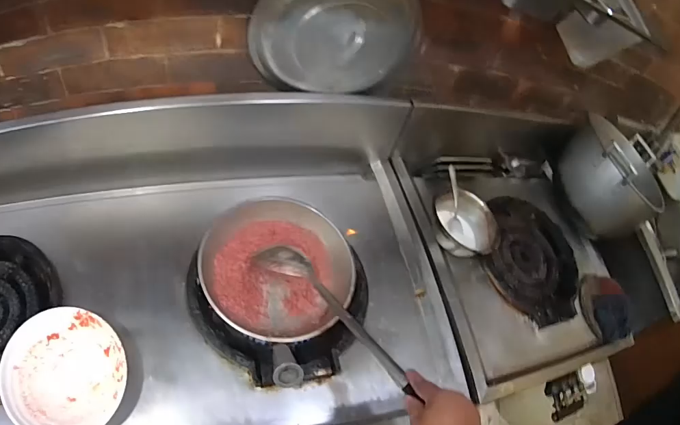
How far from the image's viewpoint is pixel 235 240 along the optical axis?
748 millimetres

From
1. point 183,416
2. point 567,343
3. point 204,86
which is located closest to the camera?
point 183,416

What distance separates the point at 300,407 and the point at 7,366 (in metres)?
0.501

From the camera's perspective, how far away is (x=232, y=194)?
0.851 m

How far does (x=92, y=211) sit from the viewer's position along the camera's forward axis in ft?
2.412

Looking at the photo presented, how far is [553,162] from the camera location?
120.0 cm

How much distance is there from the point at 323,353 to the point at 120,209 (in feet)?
1.582

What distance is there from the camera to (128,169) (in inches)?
30.93

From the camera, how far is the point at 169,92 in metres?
0.759

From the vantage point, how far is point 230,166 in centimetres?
88.5

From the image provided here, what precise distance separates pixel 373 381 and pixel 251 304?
10.27 inches

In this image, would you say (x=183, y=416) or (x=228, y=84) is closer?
(x=183, y=416)

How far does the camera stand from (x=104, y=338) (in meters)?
0.584

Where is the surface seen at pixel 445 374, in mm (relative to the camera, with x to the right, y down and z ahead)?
(210, 295, 739)

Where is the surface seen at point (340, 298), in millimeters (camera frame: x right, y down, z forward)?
(2, 152, 737)

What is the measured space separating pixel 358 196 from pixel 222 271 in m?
0.374

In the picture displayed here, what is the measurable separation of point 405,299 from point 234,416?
0.407 meters

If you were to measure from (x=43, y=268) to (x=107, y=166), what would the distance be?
0.815ft

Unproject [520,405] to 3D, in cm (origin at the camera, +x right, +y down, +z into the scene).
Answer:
(75.3, 71.9, 144.4)

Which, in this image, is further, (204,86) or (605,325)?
(605,325)

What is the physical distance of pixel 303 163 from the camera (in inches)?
38.44

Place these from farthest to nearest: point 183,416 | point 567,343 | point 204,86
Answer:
1. point 567,343
2. point 204,86
3. point 183,416
